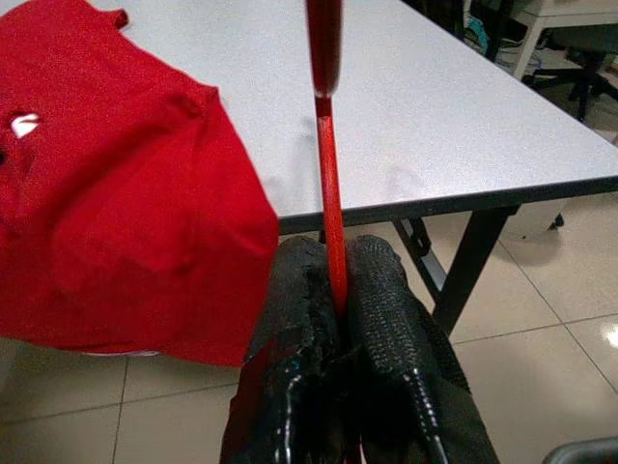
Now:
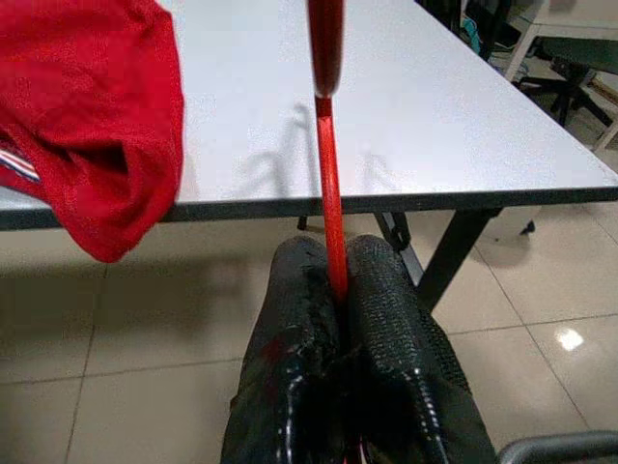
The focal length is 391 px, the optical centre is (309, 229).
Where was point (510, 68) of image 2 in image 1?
[520, 62]
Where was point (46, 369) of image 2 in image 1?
[86, 398]
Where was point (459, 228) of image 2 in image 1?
[479, 228]
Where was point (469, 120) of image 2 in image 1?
[478, 119]
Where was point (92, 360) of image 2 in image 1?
[129, 386]
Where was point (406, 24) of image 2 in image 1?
[407, 32]
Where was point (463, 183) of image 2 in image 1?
[475, 182]
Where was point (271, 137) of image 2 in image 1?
[281, 155]
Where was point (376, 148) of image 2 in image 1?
[385, 156]
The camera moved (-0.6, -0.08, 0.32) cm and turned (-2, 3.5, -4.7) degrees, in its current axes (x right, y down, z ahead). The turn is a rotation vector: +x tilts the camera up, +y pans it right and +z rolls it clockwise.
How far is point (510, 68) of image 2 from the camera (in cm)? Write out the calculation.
Match in image 1: (520, 62)
Lens distortion: small
Corrected for the turn = (520, 62) rotated by (2, -3.5, 4.7) degrees = (506, 68)
Disparity in x = 506 - 510 = -4 px, too small to triangulate
Depth ≈ 100.5 cm
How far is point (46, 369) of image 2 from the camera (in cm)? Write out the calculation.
Match in image 1: (86, 398)
Lens distortion: small
Corrected for the turn = (86, 398) rotated by (2, -3.5, 4.7) degrees = (43, 368)
Disparity in x = 43 - 46 = -3 px, too small to triangulate
Depth ≈ 83.6 cm
